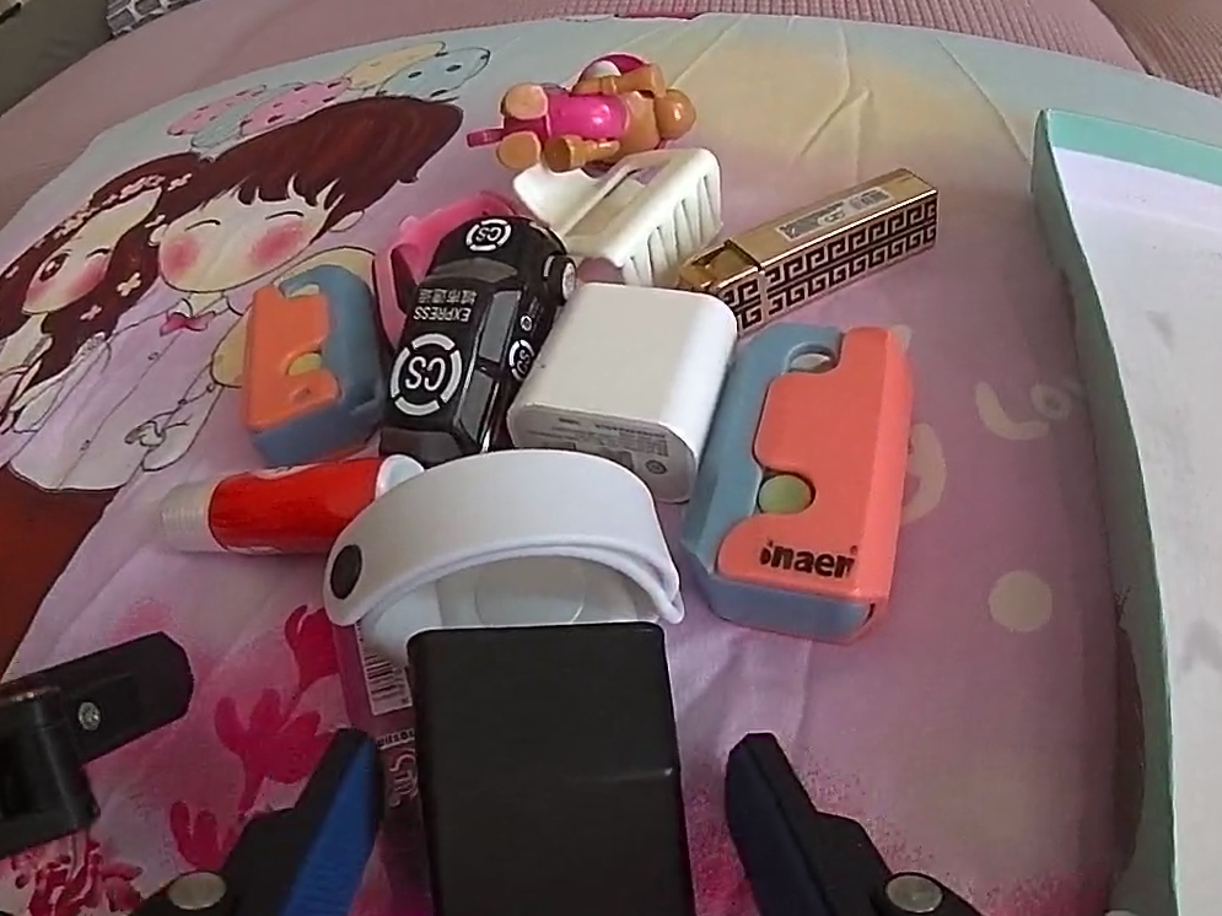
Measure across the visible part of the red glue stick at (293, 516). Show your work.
Actual span ~ 2.0 cm
Endpoints: (286, 467), (299, 555)
Span in the image = sqrt((299 - 286)**2 + (555 - 467)**2) = 89 px
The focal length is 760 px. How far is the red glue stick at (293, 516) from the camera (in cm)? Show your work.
Depth = focal length * actual span / span in the image = 760 * 2.0 / 89 = 17.1 cm
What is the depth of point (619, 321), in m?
0.166
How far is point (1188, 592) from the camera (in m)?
0.116
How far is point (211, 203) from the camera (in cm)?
29.8
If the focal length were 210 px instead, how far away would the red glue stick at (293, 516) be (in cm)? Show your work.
Depth = focal length * actual span / span in the image = 210 * 2.0 / 89 = 4.7 cm
